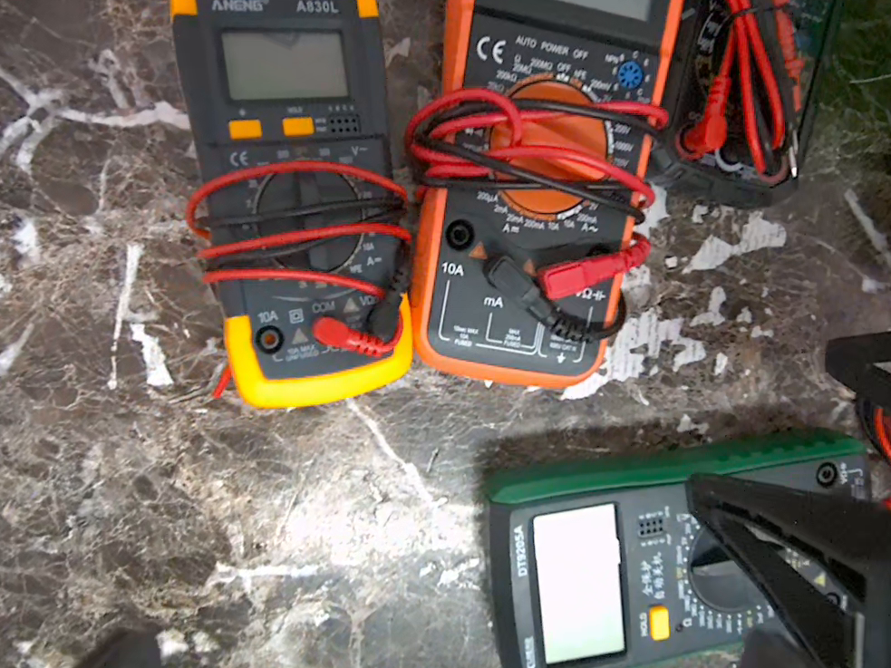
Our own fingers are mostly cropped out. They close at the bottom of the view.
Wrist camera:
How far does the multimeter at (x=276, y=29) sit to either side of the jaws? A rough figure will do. 6 cm to the left
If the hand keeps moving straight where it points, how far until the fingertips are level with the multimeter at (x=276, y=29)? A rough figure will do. approx. 16 cm
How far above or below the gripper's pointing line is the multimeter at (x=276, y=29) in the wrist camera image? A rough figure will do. 8 cm up
